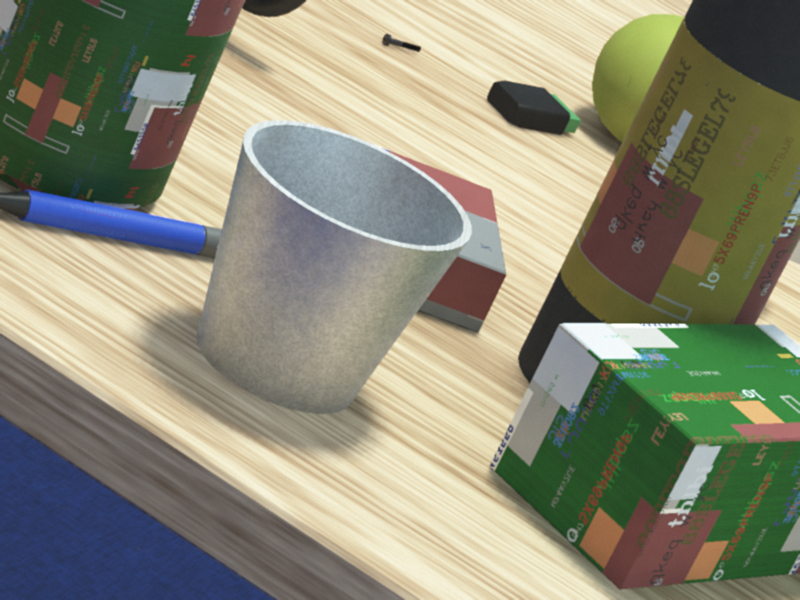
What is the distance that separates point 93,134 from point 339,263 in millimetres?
135

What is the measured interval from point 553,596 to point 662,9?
0.72 m

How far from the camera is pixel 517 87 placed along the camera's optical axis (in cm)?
145.9

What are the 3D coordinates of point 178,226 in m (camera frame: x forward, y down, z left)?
(1.161, -0.027, 0.082)

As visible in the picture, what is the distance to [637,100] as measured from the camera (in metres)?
1.45

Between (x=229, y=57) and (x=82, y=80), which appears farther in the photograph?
(x=229, y=57)

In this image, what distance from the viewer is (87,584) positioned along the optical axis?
237.2 cm

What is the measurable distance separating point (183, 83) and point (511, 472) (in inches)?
7.43

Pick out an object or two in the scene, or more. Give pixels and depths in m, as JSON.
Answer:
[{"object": "bolt", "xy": [399, 43], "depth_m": 1.473}, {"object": "plug", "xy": [532, 108], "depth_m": 1.444}]

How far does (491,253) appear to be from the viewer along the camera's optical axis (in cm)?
121.8

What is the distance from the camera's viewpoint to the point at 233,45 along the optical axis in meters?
1.39

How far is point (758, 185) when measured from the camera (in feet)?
3.74

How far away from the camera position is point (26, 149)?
114.6cm

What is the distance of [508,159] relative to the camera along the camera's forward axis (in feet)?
4.61

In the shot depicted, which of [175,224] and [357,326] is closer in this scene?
[357,326]

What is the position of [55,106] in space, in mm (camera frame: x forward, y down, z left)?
(1138, -70, 125)

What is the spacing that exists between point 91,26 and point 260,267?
122mm
